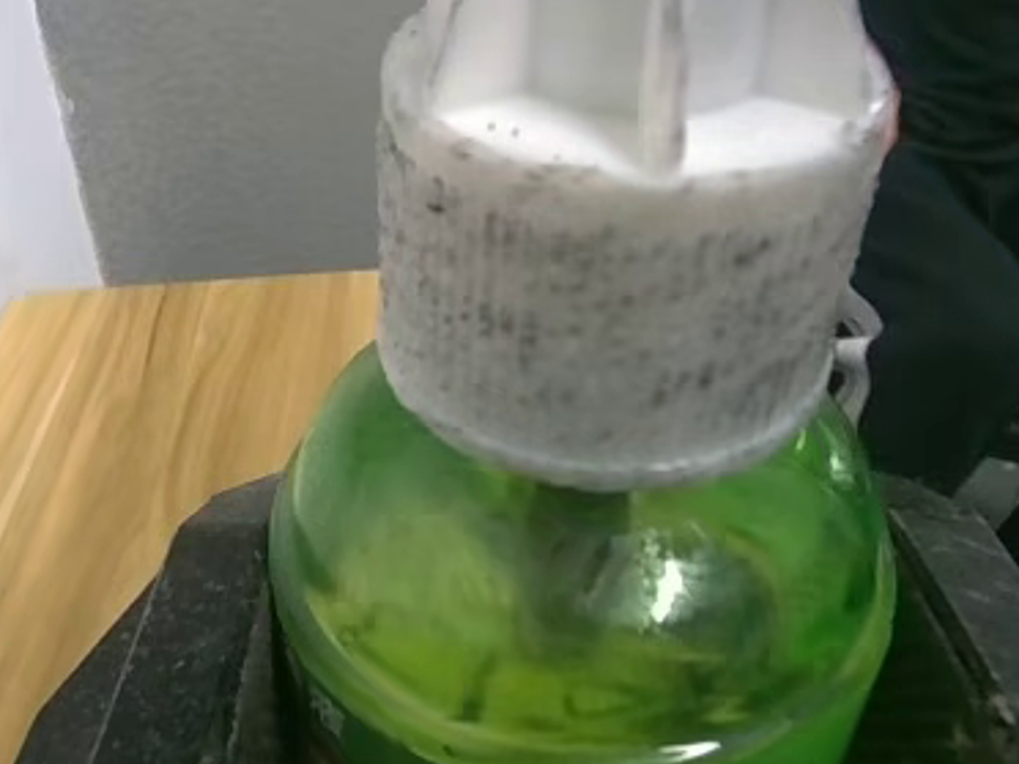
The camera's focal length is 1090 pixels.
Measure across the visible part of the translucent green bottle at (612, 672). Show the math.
Physical size: about 3.6 cm
Endpoints: (288, 636), (862, 701)
Apparent size = sqrt((862 - 288)^2 + (701 - 636)^2) = 578 px
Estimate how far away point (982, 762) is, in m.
0.06
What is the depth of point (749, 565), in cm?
6.1
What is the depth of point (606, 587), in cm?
6.0
